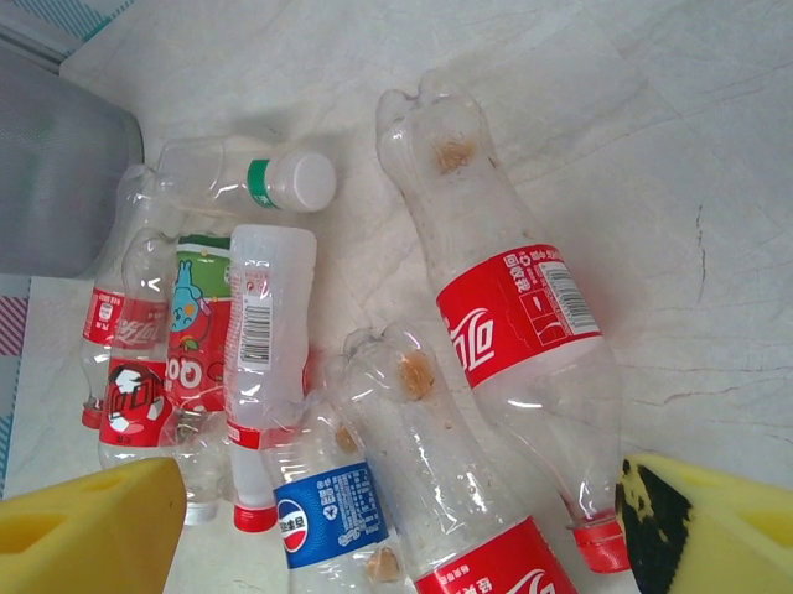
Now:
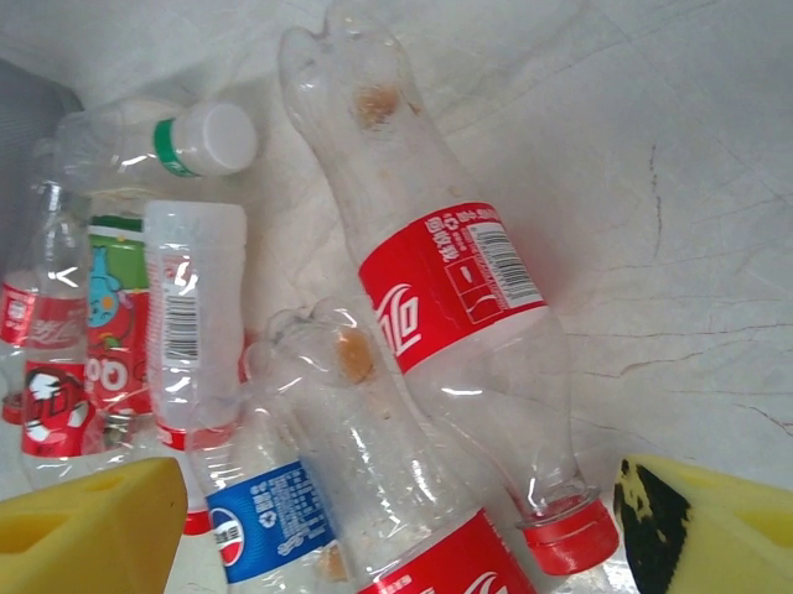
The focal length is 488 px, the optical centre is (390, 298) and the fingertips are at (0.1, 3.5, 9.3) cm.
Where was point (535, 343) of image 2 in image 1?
[588, 371]
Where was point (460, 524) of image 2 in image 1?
[510, 527]
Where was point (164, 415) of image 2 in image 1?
[235, 413]
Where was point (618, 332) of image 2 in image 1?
[664, 365]
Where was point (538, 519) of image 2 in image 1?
[587, 521]
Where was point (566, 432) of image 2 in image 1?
[615, 449]
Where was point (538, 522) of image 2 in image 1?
[587, 524]
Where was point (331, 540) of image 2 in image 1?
[384, 538]
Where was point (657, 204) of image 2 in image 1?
[702, 256]
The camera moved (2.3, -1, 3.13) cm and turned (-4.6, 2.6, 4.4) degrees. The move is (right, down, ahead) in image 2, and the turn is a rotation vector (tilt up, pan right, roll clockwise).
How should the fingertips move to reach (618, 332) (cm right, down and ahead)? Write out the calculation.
In image 1: (664, 365)
Lens distortion: small
Without the rotation = (664, 365) rotated by (4.6, -2.6, -4.4) degrees = (637, 305)
Shift in y = 305 − 332 = -27 px
Pixels from centre = 305 − 298 = 7 px
Depth = (focal length × move down − pixels from centre × move ahead) ÷ shift = (488 × (-1) − 7 × 3.13) ÷ (-27) = (-488 − 21.91) ÷ (-27) = -509.91 ÷ (-27) = 18.9 cm
Right of the camera = (x − centre x) × depth ÷ focal length = (618 − 390) × 18.9 ÷ 488 = 8.8 cm
Down from the camera = (y − centre y) × depth ÷ focal length = (332 − 298) × 18.9 ÷ 488 = 1.3 cm
Offset = (right, down, depth) − fingertips = (8.8, 1.3, 18.9) − (0.1, 3.5, 9.3) = (8.7, -2.2, 9.6) cm
Between the fingers? no
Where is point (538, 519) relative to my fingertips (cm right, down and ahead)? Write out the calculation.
In image 1: (587, 521)
Lens distortion: small
Without the rotation = (587, 521) rotated by (4.6, -2.6, -4.4) degrees = (570, 458)
Shift in y = 458 − 519 = -61 px
Pixels from centre = 458 − 298 = 160 px
Depth = (focal length × move down − pixels from centre × move ahead) ÷ shift = (488 × (-1) − 160 × 3.13) ÷ (-61) = (-488 − 500.8) ÷ (-61) = -988.8 ÷ (-61) = 16.2 cm
Right of the camera = (x − centre x) × depth ÷ focal length = (538 − 390) × 16.2 ÷ 488 = 4.9 cm
Down from the camera = (y − centre y) × depth ÷ focal length = (519 − 298) × 16.2 ÷ 488 = 7.3 cm
Offset = (right, down, depth) − fingertips = (4.9, 7.3, 16.2) − (0.1, 3.5, 9.3) = (4.8, 3.8, 6.9) cm
Between the fingers? no
